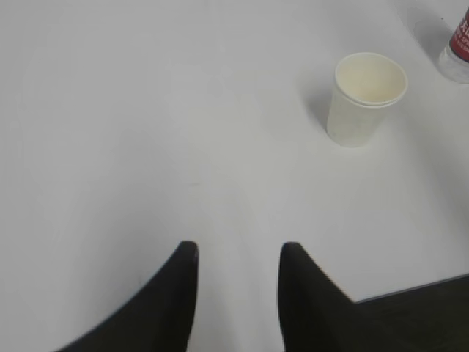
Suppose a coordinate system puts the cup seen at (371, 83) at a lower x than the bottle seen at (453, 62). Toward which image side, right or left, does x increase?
right

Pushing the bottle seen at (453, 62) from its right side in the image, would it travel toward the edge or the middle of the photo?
the middle

